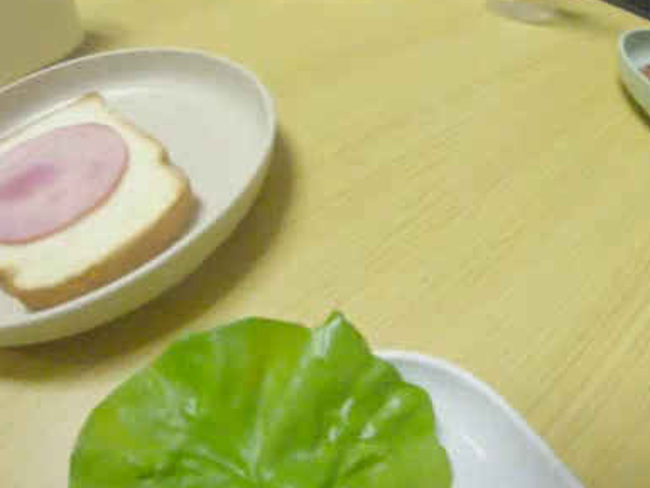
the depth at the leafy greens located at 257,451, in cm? approx. 15.0 centimetres
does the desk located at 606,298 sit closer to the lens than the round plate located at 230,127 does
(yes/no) yes
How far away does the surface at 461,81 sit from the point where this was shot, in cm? approx. 33.6 centimetres
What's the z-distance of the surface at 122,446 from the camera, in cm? approx. 15.2 centimetres
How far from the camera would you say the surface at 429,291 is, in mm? approx. 218 millimetres
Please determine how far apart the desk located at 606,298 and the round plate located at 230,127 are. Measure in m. approx. 0.201 metres
